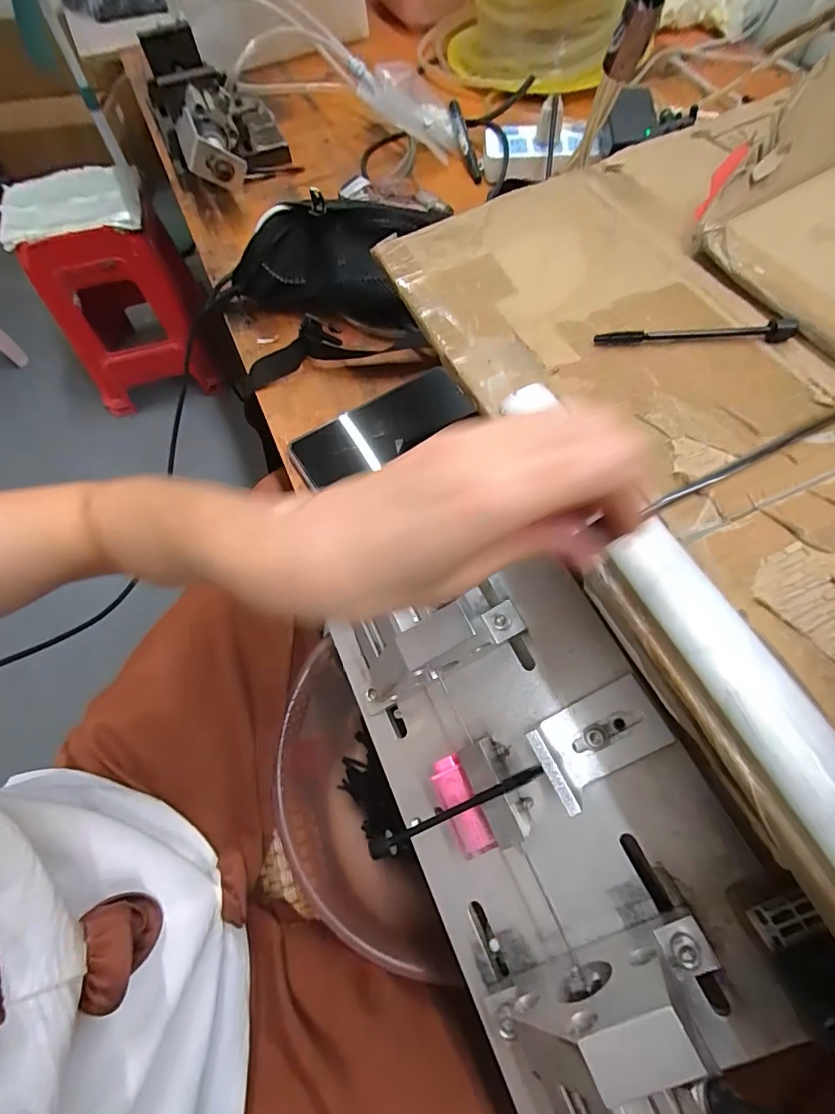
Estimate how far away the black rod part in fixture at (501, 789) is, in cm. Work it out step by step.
Edge pixels: (368, 848), (544, 772)
Real size ≈ 9.8 cm
Size in pixels = √((544 - 368)² + (848 - 772)²) = 192 px
Focal length ≈ 460 px
Distance from the camera = focal length · real size / size in pixels = 460 · 9.8 / 192 = 23.5 cm
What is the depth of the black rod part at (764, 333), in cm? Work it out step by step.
Edge pixels: (594, 335), (798, 331)
Real size ≈ 11.0 cm
Size in pixels = √((798 - 594)² + (335 - 331)²) = 204 px
Distance from the camera = focal length · real size / size in pixels = 460 · 11.0 / 204 = 24.8 cm
